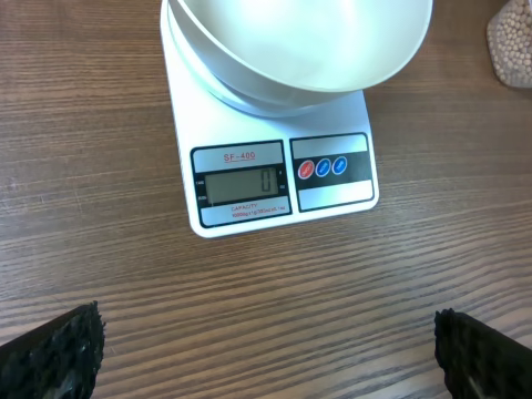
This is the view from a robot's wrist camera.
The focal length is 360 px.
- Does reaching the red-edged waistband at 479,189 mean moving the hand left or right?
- no red-edged waistband in this image
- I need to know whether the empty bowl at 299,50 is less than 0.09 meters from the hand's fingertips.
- no
